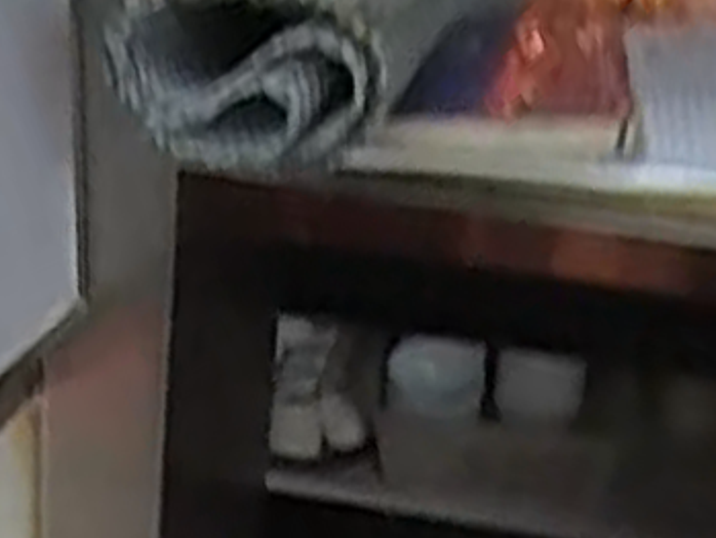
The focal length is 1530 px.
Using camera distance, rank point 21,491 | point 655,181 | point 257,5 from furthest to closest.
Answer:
point 21,491
point 655,181
point 257,5

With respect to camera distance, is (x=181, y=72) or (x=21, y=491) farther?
(x=21, y=491)

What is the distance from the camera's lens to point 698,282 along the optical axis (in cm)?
180.7

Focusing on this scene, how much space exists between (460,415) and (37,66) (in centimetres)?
134.4

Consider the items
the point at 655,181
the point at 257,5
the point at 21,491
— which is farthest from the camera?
the point at 21,491

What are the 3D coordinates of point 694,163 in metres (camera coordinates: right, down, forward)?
(0.106, -0.033, 0.483)

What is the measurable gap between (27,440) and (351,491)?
1.22 metres

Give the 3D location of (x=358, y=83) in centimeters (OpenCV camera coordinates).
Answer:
(0.0, -5.3, 43.8)

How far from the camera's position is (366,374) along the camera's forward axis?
6.045ft

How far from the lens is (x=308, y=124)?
439mm

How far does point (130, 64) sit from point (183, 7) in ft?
0.08

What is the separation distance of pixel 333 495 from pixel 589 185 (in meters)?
1.34

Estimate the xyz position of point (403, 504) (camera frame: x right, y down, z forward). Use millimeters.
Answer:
(53, 275, 1800)

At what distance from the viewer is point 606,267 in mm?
1797

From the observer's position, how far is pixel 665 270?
179.8 centimetres

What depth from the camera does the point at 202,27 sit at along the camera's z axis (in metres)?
0.44

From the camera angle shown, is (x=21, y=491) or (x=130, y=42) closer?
(x=130, y=42)

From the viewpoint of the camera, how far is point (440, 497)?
71.35 inches

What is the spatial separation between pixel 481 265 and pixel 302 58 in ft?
4.48

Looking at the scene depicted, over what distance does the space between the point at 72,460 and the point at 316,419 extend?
848 millimetres

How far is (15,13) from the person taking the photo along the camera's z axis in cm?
46.6

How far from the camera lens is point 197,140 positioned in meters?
0.44
